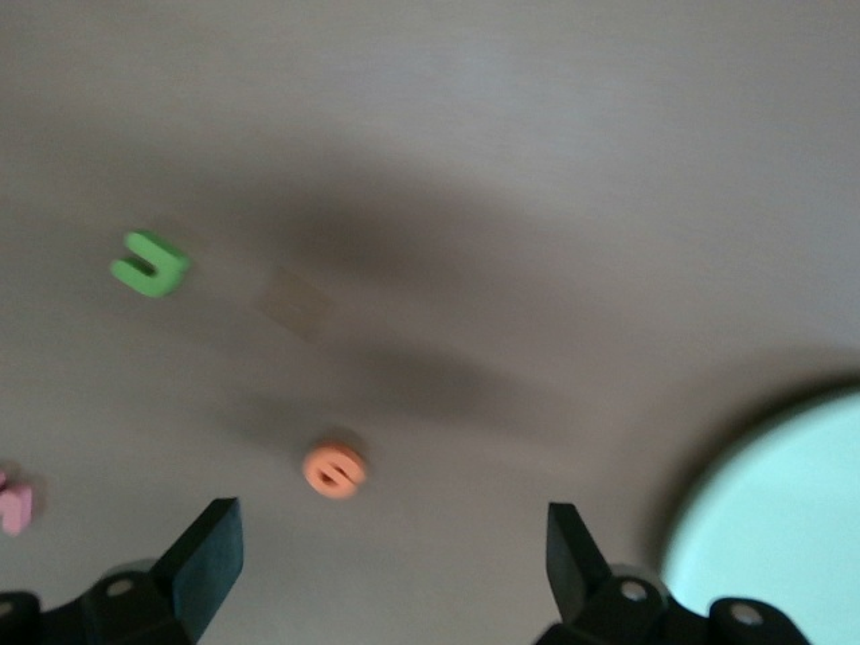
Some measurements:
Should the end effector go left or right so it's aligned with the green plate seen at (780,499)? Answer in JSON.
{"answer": "right"}
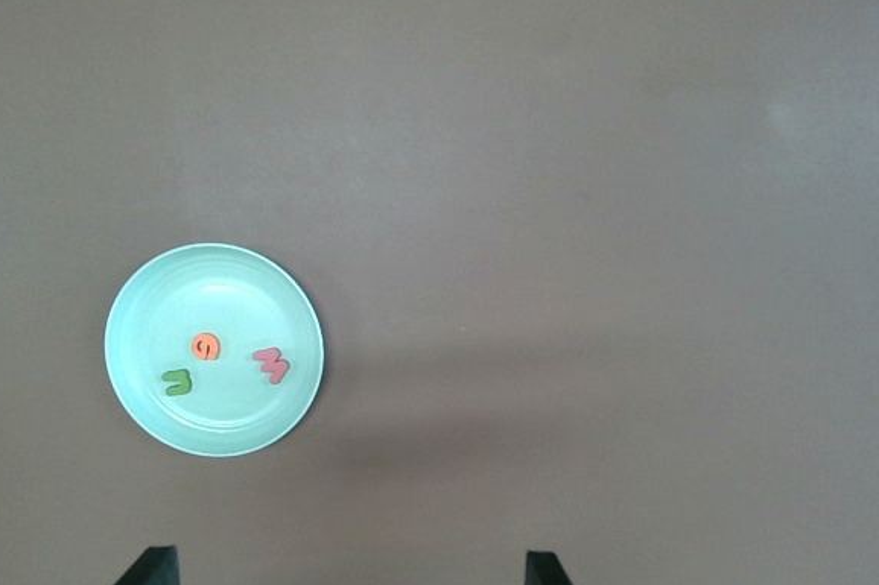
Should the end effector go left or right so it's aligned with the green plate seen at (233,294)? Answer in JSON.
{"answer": "left"}
